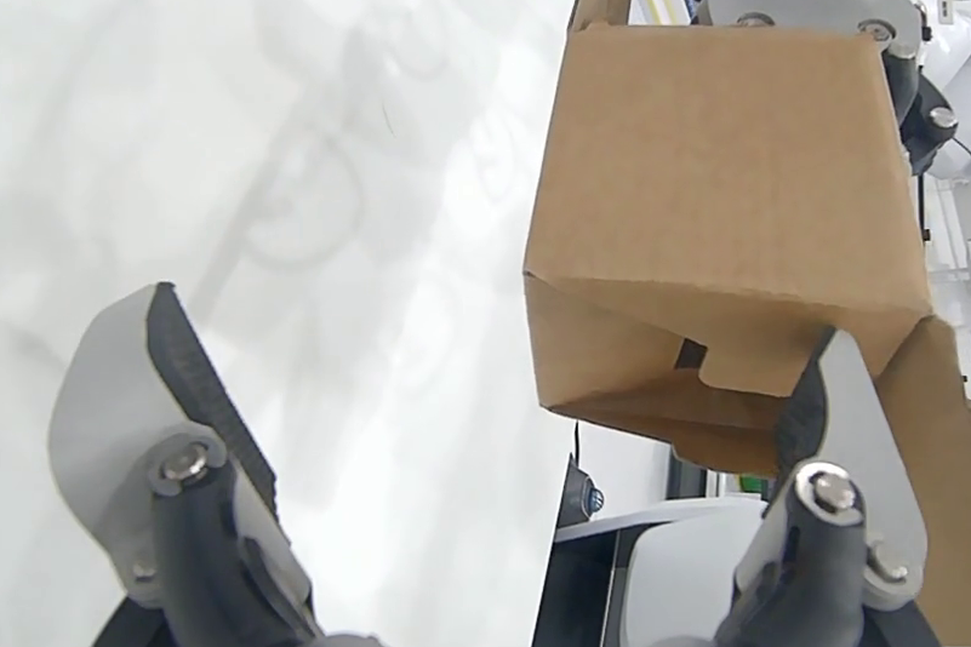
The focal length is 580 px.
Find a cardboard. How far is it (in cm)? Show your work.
Position in the image: (725, 210)
Endpoints: (532, 347), (919, 240)
Span in the image = √((919 - 532)² + (347 - 240)²) = 402 px
True span ≈ 8.7 cm
Depth = focal length × true span / span in the image = 580 × 8.7 / 402 = 12.6 cm
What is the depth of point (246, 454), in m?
0.09
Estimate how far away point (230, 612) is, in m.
0.07
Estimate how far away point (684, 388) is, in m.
0.16
